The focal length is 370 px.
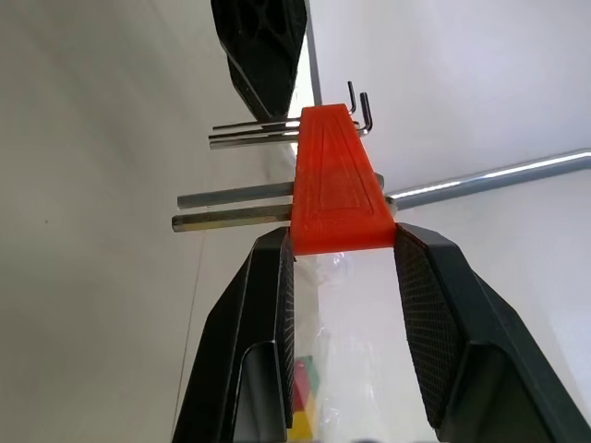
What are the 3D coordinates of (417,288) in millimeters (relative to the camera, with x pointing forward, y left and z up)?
(77, -27, -14)

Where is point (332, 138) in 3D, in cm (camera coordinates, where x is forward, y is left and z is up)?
(12.3, -1.4, 2.8)

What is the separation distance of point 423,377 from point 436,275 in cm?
2.2

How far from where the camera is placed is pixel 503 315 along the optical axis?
62 mm

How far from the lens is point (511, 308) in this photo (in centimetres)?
6.4

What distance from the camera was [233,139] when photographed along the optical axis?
0.131 meters

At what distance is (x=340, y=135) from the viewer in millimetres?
125

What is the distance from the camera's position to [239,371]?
5.7 centimetres

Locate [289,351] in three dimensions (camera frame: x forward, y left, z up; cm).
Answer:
(7.4, 0.1, -2.7)

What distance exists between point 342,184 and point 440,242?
0.037 meters

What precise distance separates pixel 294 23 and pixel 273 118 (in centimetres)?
3.2

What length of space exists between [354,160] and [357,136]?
0.046 ft

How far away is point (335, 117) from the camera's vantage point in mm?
132

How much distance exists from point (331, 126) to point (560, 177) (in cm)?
82.5

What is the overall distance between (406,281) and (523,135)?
2.898ft

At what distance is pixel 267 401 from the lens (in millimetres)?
64

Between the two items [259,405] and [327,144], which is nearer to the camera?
[259,405]

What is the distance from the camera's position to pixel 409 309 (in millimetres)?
84

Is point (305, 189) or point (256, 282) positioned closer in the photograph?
point (256, 282)

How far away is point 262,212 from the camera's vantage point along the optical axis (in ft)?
0.350

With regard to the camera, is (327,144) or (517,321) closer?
(517,321)
